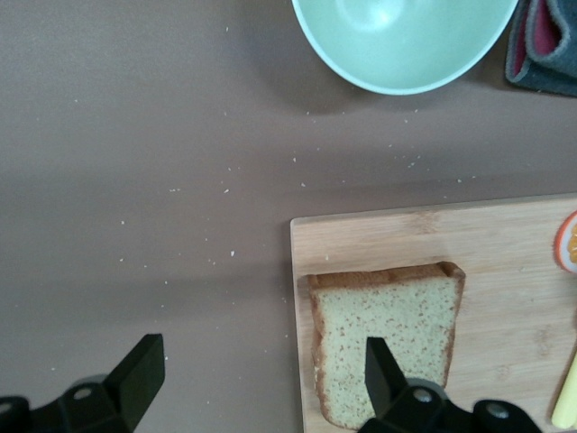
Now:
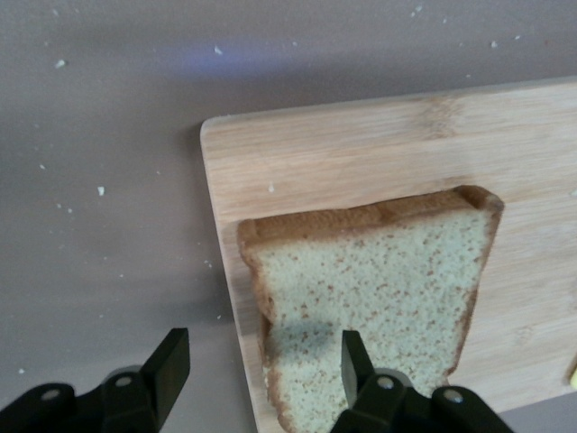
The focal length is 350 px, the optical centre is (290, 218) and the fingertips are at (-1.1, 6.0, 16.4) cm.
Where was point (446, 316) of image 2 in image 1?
[434, 345]
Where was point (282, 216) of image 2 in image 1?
[332, 274]
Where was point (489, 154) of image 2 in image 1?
[458, 244]
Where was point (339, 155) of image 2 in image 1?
[366, 241]
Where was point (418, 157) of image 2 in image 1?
[413, 244]
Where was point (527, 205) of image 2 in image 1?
[490, 276]
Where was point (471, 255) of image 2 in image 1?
[447, 305]
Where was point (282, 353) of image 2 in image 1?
[327, 358]
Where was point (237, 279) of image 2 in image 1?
[302, 309]
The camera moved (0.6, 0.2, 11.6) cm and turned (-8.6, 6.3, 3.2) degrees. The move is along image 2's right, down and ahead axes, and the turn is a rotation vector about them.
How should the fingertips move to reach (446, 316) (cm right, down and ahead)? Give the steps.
Same point in image 1: (434, 345)
Lens distortion: small
Without the rotation = (434, 345) rotated by (8.6, -6.3, -3.2) degrees = (391, 278)
Parallax in x = 391 − 446 = -55 px
Pixels from centre = 391 − 290 = 101 px
Depth = (focal length × move right − pixels from centre × move ahead) ÷ parallax = (350 × 0.6 − 101 × 11.6) ÷ (-55) = (210 − 1171.6) ÷ (-55) = -961.6 ÷ (-55) = 17.5 cm
Right of the camera = (x − centre x) × depth ÷ focal length = (446 − 290) × 17.5 ÷ 350 = 7.8 cm
Down from the camera = (y − centre y) × depth ÷ focal length = (316 − 218) × 17.5 ÷ 350 = 4.9 cm
From the fingertips = (right, down, depth) − fingertips = (7.8, 4.9, 17.5) − (-1.1, 6.0, 16.4) = (8.9, -1.1, 1.1) cm
If I closed now, would that point be between the fingertips? no
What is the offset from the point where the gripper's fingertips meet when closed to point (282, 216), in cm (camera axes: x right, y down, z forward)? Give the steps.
Same point in image 1: (332, 274)
Lens distortion: small, but the shift is too small to rely on once the turn is undone
Depth by eye ≈ 15.1 cm
Right of the camera = (x − centre x) × depth ÷ focal length = (282 − 290) × 15.1 ÷ 350 = -0.3 cm
Down from the camera = (y − centre y) × depth ÷ focal length = (216 − 218) × 15.1 ÷ 350 = -0.1 cm
From the fingertips = (right, down, depth) − fingertips = (-0.3, -0.1, 15.1) − (-1.1, 6.0, 16.4) = (0.8, -6.1, -1.3) cm
If I closed now, would that point be between the fingertips? no
